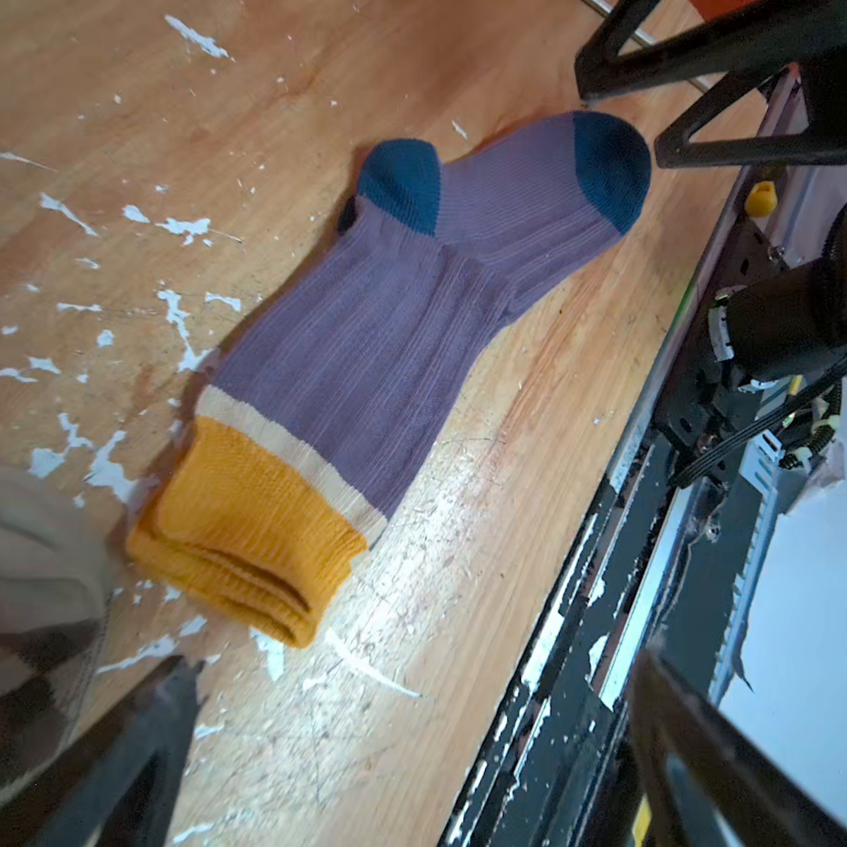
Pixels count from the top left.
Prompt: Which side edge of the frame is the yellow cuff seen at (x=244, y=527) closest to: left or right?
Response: Left

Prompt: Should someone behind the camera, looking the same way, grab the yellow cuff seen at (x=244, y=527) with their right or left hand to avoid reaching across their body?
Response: Left

